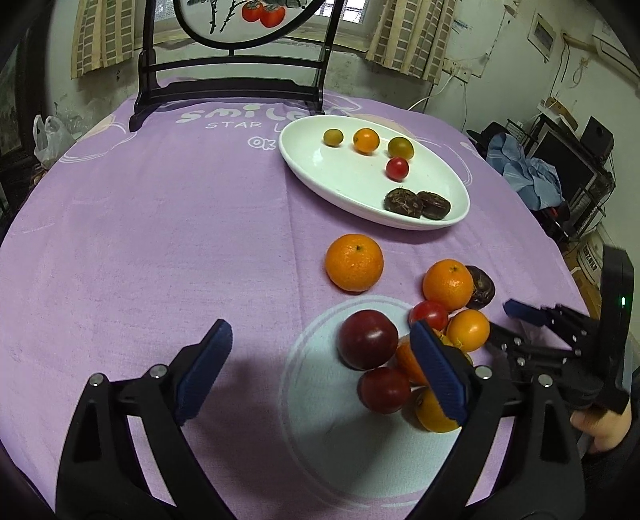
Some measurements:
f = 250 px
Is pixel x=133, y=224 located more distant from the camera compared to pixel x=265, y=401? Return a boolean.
True

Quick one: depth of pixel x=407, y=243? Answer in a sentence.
It's about 23.8 centimetres away.

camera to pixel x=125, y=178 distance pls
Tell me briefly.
Looks like 21.0 centimetres.

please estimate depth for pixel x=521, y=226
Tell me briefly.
Somewhere near 32.5 centimetres.

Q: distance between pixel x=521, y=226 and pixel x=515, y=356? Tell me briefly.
Around 30.8 centimetres.

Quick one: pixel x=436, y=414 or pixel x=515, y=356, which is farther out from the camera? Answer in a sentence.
Pixel x=515, y=356 is the farther one.

